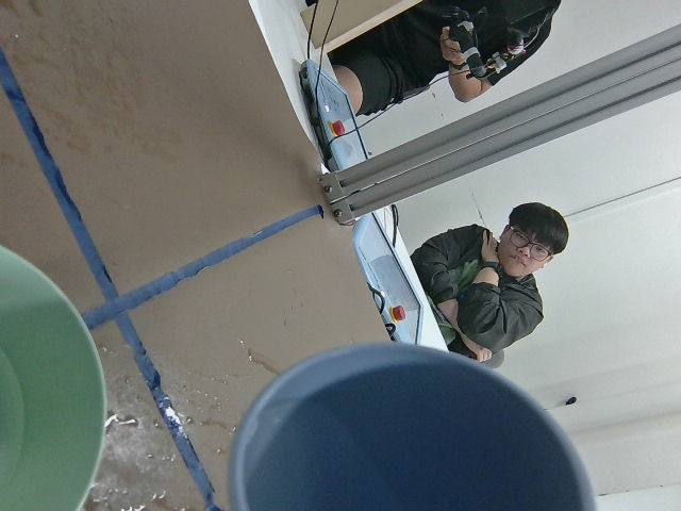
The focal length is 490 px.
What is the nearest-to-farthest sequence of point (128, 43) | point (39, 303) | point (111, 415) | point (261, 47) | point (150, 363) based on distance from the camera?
point (39, 303) < point (111, 415) < point (150, 363) < point (128, 43) < point (261, 47)

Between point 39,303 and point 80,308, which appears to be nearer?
point 39,303

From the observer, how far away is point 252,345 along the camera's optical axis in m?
0.38

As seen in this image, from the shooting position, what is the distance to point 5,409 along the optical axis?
19.9 cm

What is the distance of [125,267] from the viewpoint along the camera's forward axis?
293 millimetres

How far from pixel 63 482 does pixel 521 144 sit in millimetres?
508

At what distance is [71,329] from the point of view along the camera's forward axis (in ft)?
0.65

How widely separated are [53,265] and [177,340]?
0.290ft

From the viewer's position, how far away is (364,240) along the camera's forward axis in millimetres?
945

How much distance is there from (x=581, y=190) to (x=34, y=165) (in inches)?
95.36

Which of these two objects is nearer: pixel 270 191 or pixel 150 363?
pixel 150 363

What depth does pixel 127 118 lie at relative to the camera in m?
0.34

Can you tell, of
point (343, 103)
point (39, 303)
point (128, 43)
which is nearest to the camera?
point (39, 303)

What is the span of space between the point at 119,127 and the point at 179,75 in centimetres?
11.2

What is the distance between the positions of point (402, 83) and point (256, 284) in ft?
4.21

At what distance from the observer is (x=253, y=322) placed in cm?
39.5

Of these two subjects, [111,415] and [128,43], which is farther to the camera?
[128,43]

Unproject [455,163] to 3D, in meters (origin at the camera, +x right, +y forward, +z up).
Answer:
(0.130, 0.561, 0.103)

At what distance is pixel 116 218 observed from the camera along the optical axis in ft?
0.98

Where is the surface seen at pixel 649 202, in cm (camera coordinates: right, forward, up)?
(140.4, 224.1, 23.3)

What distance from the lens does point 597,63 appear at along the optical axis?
0.49m

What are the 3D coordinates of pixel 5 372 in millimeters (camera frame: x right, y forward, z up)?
(-138, 201, -48)

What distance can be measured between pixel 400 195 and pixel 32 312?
1.470ft
